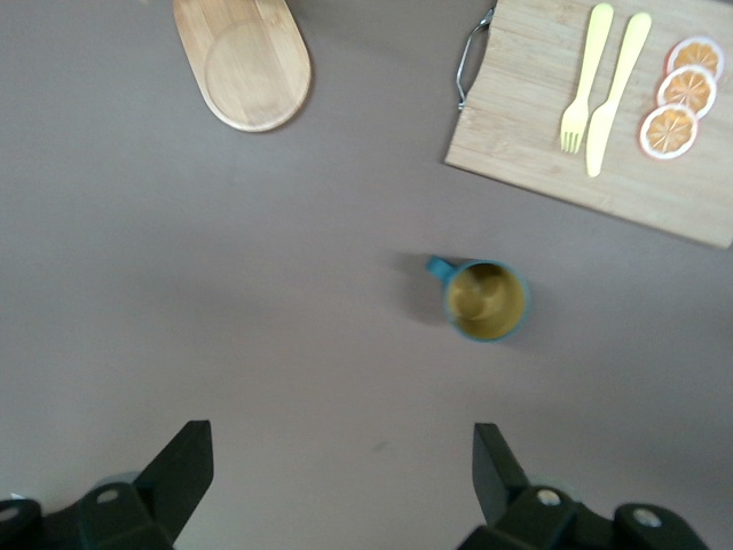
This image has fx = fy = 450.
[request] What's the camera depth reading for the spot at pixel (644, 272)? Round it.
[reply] The camera is separated from the spot at pixel (644, 272) by 51 cm.
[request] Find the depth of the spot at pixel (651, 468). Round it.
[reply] The distance from the camera to the spot at pixel (651, 468) comes out to 53 cm.
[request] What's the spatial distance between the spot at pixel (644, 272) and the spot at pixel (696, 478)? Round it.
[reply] Between the spot at pixel (644, 272) and the spot at pixel (696, 478), the distance is 26 cm.
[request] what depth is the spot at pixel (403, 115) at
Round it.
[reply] The distance between the lens and the spot at pixel (403, 115) is 52 cm.
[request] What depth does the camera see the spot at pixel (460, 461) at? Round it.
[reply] Relative to the camera, the spot at pixel (460, 461) sits at a depth of 56 cm.
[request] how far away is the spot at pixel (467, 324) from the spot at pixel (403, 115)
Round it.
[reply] The real-world distance between the spot at pixel (403, 115) and the spot at pixel (467, 324) is approximately 26 cm.
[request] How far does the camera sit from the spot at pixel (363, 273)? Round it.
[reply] The spot at pixel (363, 273) is at a depth of 54 cm.
